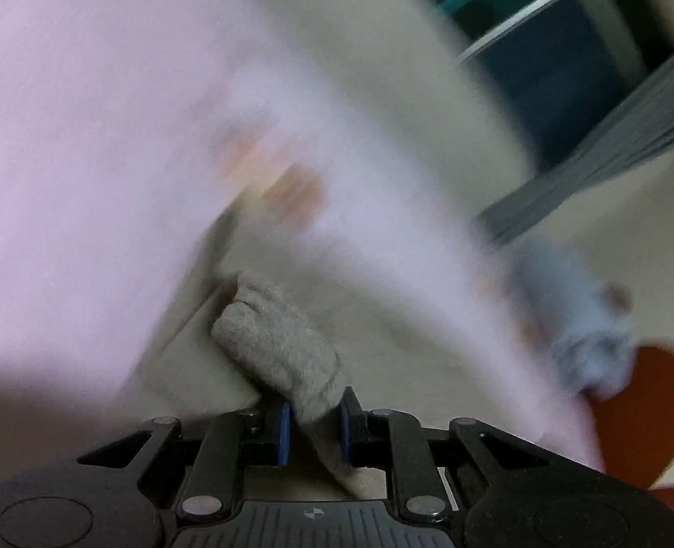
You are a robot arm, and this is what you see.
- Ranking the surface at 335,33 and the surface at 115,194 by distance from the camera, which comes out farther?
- The surface at 335,33
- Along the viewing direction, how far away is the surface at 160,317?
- 6.3 inches
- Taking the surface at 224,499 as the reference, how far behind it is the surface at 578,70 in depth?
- 55.9 inches
